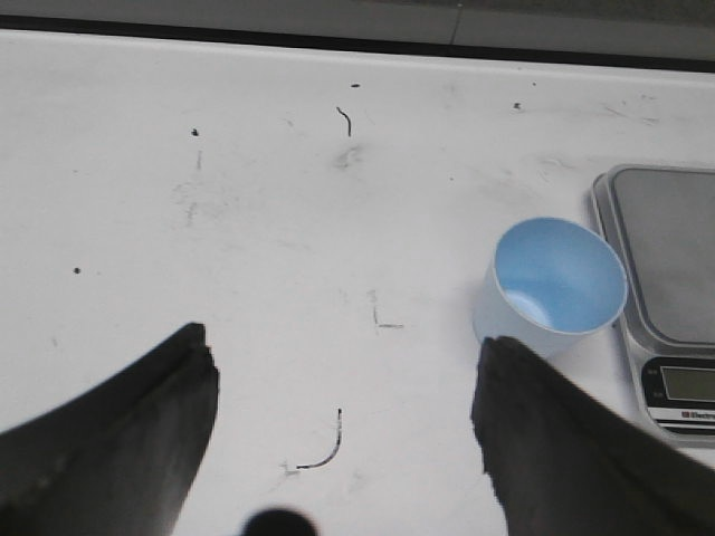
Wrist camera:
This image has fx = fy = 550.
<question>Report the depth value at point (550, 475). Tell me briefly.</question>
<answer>Point (550, 475) sits 8.4 centimetres from the camera.</answer>
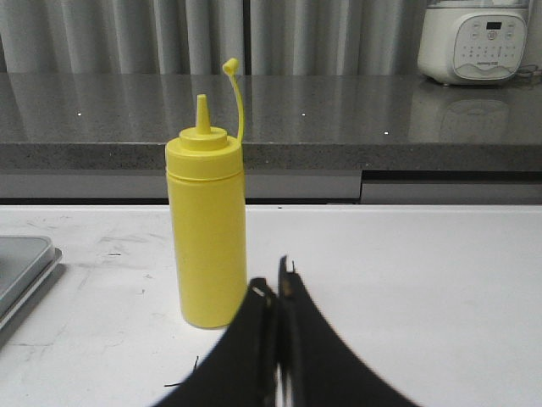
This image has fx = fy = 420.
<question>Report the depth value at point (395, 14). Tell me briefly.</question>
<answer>Point (395, 14) sits 107.8 centimetres from the camera.</answer>
